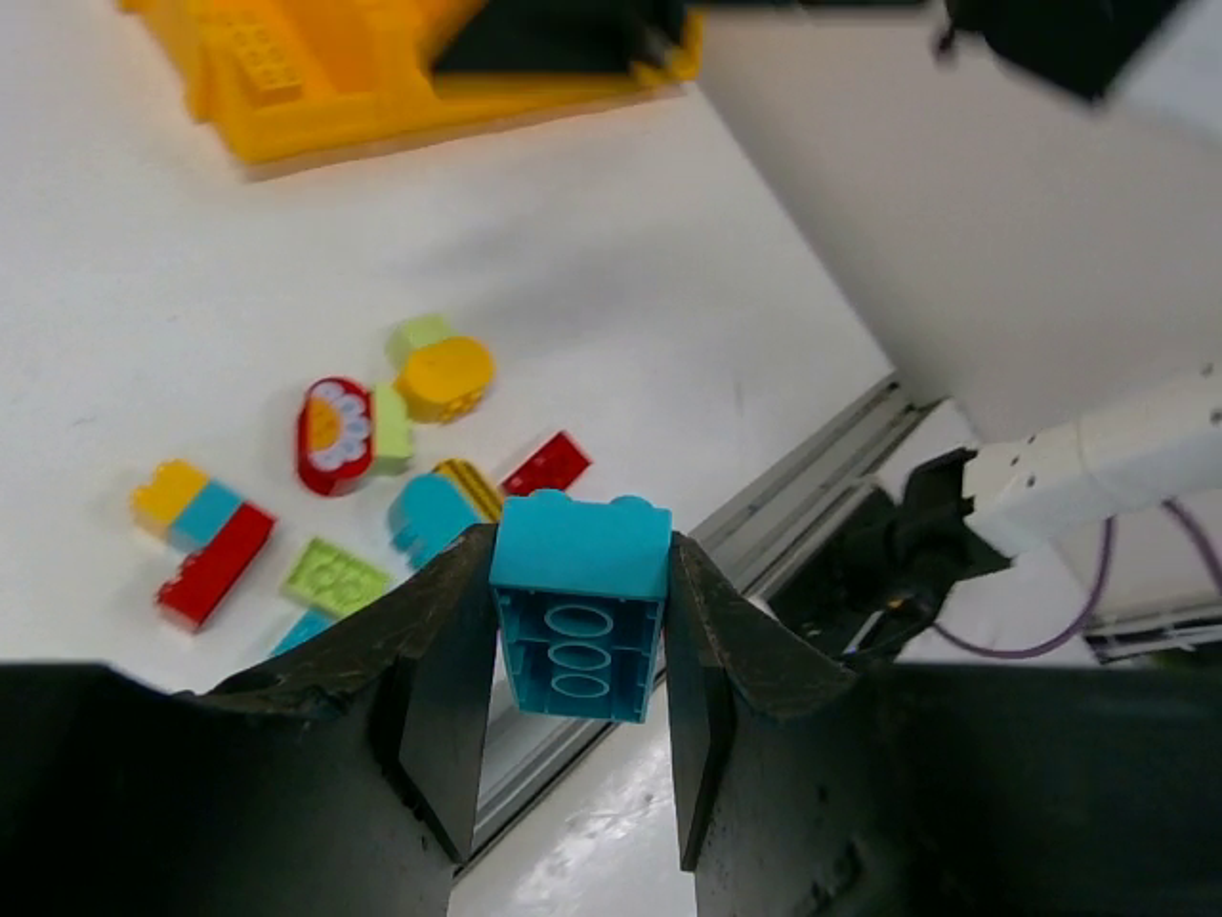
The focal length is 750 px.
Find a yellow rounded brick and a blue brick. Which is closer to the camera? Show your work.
Yellow rounded brick: at (443, 381), depth ≈ 46.6 cm
Blue brick: at (214, 505), depth ≈ 37.0 cm
Compare the depths: 37.0 < 46.6
Closer: blue brick
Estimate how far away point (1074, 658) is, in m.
0.756
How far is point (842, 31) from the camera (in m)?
0.723
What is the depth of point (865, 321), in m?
0.817
